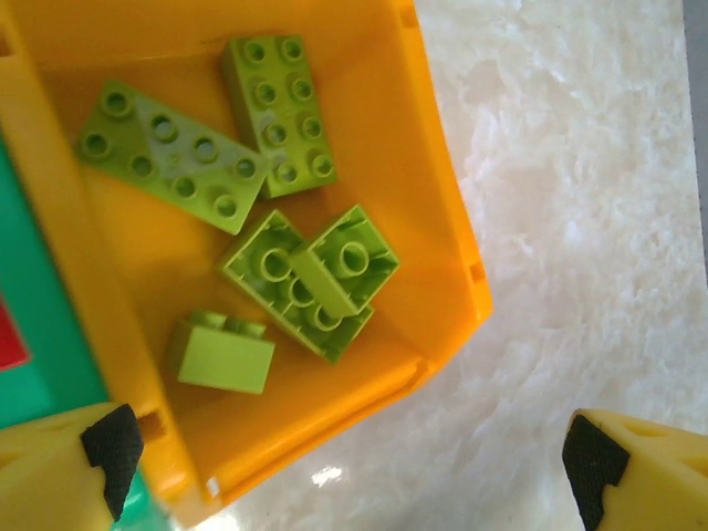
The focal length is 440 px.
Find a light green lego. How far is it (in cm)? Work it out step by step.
Position in the image: (134, 138)
Edges: (154, 194), (191, 120)
Size in pixels = sqrt((191 - 154)**2 + (194 - 120)**2) = 83 px
Real size ~ 3.0 cm
Distance = focal length * real size / size in pixels = 440 * 3.0 / 83 = 15.9 cm
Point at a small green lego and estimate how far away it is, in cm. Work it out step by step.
Position in the image: (254, 264)
Edges: (243, 234), (350, 341)
Size in pixels = sqrt((350 - 243)**2 + (341 - 234)**2) = 151 px
Real size ~ 6.5 cm
Distance = focal length * real size / size in pixels = 440 * 6.5 / 151 = 18.9 cm
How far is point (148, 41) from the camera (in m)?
0.158
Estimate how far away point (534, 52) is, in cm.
28.4
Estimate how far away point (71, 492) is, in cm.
7.3
